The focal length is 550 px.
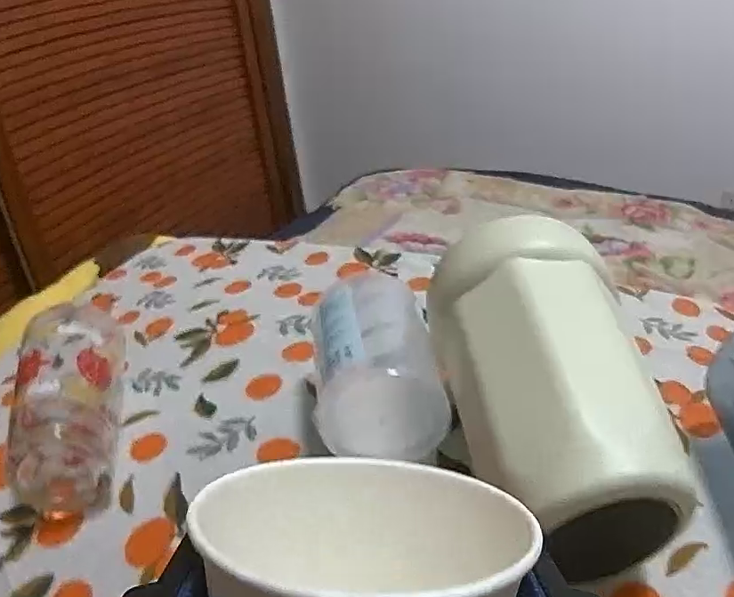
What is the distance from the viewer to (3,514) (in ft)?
0.716

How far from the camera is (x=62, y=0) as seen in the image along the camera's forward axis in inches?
28.10

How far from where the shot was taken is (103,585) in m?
0.183

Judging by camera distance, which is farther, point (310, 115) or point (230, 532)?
point (310, 115)

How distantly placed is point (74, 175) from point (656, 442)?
2.993 feet

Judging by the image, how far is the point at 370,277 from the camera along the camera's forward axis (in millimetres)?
269

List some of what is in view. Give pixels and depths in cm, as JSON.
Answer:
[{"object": "cream jug", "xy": [554, 391], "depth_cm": 16.0}]

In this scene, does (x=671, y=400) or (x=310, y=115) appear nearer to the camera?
(x=671, y=400)

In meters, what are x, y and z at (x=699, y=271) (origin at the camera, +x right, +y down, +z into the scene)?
(0.627, -0.075, 0.905)

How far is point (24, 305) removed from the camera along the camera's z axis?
57.0 centimetres

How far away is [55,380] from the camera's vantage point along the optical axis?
0.222m

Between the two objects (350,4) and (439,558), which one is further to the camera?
(350,4)

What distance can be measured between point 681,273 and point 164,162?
99.8cm

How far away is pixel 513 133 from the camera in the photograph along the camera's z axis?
2.000 meters

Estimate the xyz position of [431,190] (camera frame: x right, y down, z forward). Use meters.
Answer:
(0.150, -0.258, 1.280)

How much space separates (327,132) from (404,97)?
388 millimetres

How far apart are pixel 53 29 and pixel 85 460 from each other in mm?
821

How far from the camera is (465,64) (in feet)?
6.351
